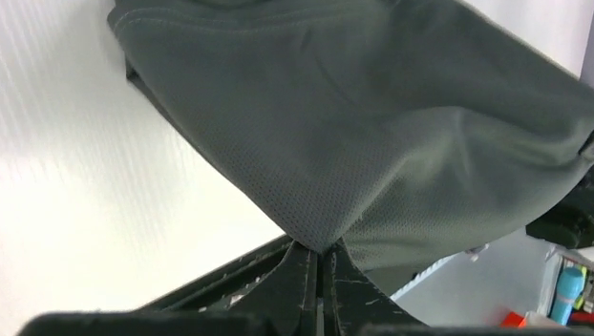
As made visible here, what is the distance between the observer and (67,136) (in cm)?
22.0

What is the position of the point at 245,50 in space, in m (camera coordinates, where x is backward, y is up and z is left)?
(-0.208, 0.058, 0.025)

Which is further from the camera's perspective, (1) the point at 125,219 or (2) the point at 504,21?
(2) the point at 504,21

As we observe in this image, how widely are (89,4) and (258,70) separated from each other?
9.2 centimetres

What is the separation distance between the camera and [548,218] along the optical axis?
0.40m

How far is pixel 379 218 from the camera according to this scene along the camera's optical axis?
0.15 metres

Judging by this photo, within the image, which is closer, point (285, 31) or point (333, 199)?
point (333, 199)

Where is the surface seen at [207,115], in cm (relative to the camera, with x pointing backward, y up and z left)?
(-16.1, 2.0, 3.4)

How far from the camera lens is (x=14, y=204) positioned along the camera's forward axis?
0.704 ft

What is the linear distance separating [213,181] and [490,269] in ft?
1.61

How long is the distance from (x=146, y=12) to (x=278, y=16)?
0.07 m

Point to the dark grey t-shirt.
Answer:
[356,121]

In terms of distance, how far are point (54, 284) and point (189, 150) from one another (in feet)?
0.35

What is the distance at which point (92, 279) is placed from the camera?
0.25m

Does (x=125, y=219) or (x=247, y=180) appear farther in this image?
(x=125, y=219)

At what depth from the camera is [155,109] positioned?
0.795 ft

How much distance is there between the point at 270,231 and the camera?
32.4 centimetres

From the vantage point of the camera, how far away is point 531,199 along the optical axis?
0.19 m
